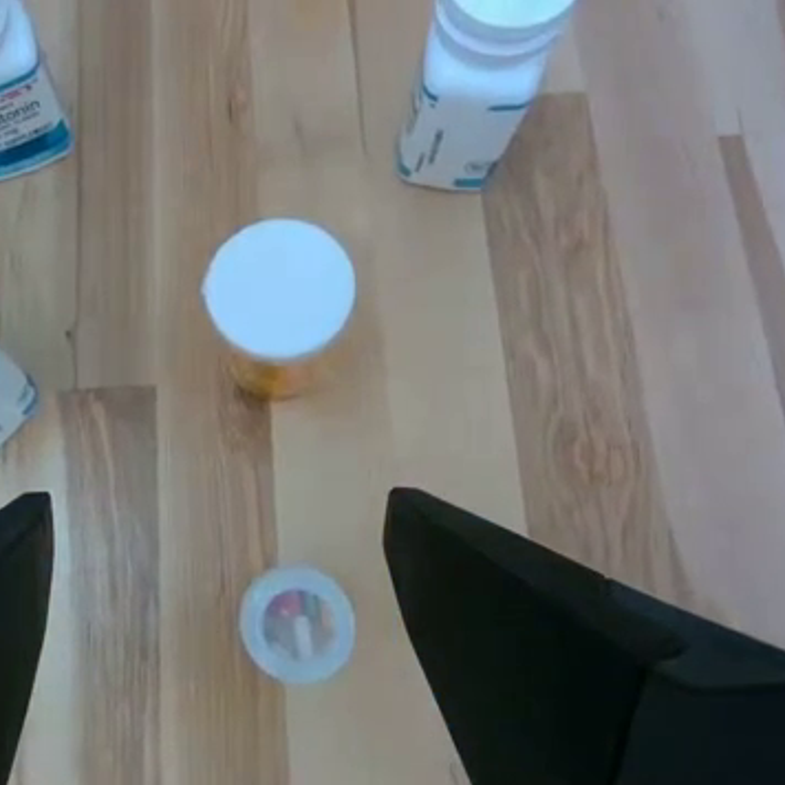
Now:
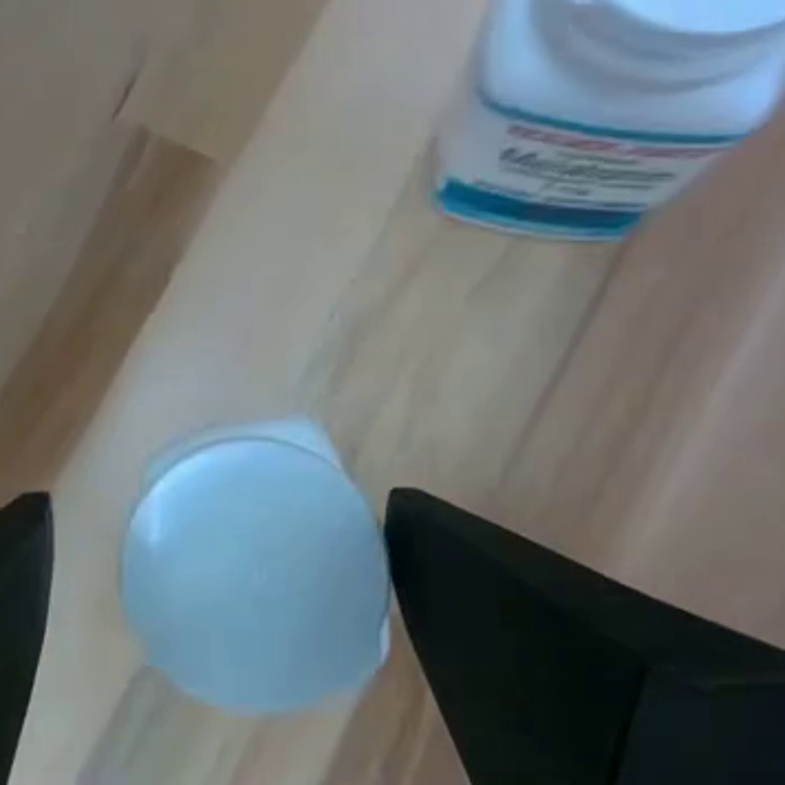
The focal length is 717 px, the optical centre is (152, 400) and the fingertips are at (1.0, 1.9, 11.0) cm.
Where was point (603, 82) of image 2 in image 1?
out of view
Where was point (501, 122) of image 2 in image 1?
out of view
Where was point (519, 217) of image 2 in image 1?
[11, 162]
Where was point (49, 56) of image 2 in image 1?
out of view
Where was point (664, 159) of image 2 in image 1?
[21, 95]
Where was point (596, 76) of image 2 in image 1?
out of view
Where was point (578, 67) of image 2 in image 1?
out of view
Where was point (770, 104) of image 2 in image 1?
[32, 45]
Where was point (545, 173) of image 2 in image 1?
out of view
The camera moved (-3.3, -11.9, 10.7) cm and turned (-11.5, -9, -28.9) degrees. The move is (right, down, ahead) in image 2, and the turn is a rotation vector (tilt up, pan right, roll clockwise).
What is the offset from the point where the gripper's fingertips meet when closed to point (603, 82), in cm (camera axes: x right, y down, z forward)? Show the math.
Match in image 1: out of view, so can't triangulate
Estimated depth ≈ 11.8 cm
Right of the camera = (x - centre x) · depth / focal length = (603 - 152) · 11.8 / 717 = 7.4 cm
Down from the camera = (y - centre y) · depth / focal length = (82 - 400) · 11.8 / 717 = -5.2 cm
Offset = (right, down, depth) - fingertips = (7.4, -5.2, 11.8) - (1.0, 1.9, 11.0) = (6.4, -7.1, 0.8) cm
Would the fingertips close on that exact spot? no
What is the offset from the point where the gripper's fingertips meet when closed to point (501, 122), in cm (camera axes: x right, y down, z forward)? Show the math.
Match in image 1: out of view, so can't triangulate
Estimated depth ≈ 13.7 cm
Right of the camera ≈ 6.8 cm
Down from the camera ≈ -5.4 cm
Offset = (right, down, depth) - fingertips = (6.8, -5.4, 13.7) - (1.0, 1.9, 11.0) = (5.8, -7.3, 2.7) cm
Would the fingertips close on that exact spot? no
